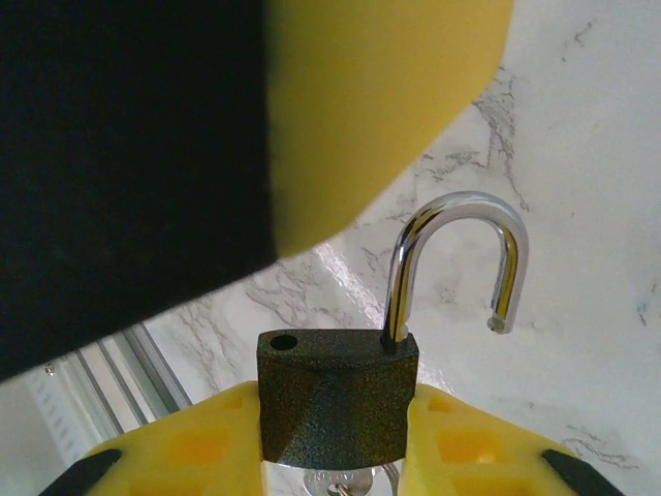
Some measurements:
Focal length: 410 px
### Width across the small black padlock @ column 336, row 395, please. Answer in a sentence.
The estimated width of the small black padlock @ column 336, row 395 is 0.030 meters.

### What is the distance between the camera and the small black padlock @ column 336, row 395? Answer in a sentence.
In camera coordinates, the small black padlock @ column 336, row 395 has a depth of 0.077 meters.

